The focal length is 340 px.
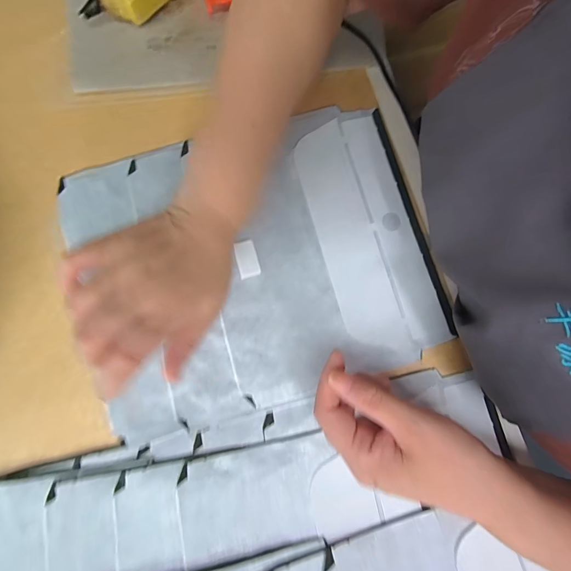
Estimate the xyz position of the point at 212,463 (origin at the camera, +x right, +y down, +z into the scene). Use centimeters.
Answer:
(-6.0, 14.6, 27.6)

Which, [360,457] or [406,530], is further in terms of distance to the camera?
[406,530]

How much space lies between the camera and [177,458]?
0.907 feet

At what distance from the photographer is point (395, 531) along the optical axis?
0.886ft

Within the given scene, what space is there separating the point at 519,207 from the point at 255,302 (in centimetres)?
20.4

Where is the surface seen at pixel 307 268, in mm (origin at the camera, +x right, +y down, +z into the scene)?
(20, -15, 306)

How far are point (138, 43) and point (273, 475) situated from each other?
42.2 cm

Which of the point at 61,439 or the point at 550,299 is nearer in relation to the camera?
the point at 550,299

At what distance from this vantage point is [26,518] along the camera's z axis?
266 mm

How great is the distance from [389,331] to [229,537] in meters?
0.210

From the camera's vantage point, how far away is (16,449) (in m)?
0.282

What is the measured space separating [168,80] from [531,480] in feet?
1.444

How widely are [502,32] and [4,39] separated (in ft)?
1.437

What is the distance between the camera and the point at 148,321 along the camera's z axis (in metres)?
0.208

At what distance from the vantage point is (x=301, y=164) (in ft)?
1.052

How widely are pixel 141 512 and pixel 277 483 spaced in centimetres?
10.9

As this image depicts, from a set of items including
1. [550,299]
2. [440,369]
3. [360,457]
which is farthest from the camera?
[440,369]

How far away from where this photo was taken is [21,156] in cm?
32.0

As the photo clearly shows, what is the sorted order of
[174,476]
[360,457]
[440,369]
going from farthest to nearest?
[440,369] > [174,476] > [360,457]

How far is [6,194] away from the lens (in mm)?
313

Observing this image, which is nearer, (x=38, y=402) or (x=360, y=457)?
(x=360, y=457)

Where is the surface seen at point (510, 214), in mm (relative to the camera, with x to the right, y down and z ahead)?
(138, -44, 206)

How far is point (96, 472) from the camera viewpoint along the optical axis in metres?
0.272
